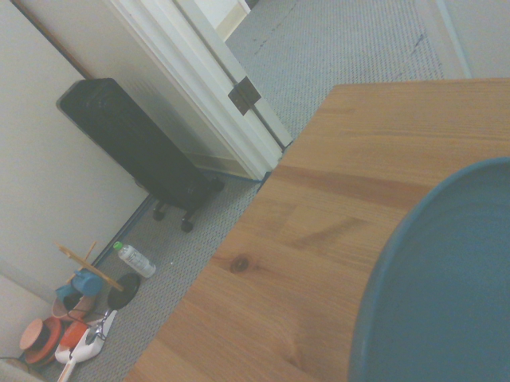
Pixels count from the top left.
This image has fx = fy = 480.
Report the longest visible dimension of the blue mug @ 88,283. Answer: 11.4 cm.
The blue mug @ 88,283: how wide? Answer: 7.9 cm.
